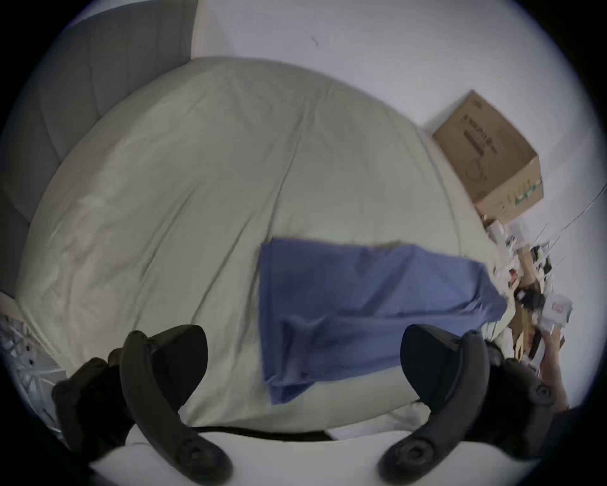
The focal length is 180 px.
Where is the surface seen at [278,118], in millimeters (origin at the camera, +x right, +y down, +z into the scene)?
(-53, -256, 309)

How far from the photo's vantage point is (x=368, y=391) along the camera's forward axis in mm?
161

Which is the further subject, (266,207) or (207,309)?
(266,207)

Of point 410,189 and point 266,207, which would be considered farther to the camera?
point 410,189

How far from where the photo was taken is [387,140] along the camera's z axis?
448 millimetres

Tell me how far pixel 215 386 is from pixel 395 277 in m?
0.256

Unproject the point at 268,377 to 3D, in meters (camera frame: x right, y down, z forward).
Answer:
(-0.035, 0.130, 0.142)

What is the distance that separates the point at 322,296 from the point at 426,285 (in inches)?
7.67

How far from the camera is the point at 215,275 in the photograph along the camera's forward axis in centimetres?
16.6

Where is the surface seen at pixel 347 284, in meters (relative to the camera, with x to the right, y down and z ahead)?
(0.052, 0.048, 0.206)

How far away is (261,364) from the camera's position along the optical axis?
146 millimetres

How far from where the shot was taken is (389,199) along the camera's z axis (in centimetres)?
31.6

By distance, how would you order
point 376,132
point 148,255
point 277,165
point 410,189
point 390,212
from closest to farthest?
point 148,255
point 277,165
point 390,212
point 410,189
point 376,132

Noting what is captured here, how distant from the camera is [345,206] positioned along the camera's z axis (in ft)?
0.870

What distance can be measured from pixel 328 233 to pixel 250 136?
0.210 meters

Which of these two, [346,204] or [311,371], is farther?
[346,204]

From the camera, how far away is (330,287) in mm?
198

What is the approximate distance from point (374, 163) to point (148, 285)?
1.451ft

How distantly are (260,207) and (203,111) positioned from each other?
26.8 centimetres

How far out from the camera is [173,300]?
14.1 centimetres

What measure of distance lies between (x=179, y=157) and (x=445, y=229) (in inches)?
22.78

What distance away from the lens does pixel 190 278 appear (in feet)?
0.509

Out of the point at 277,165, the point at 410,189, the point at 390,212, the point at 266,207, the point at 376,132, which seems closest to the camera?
the point at 266,207
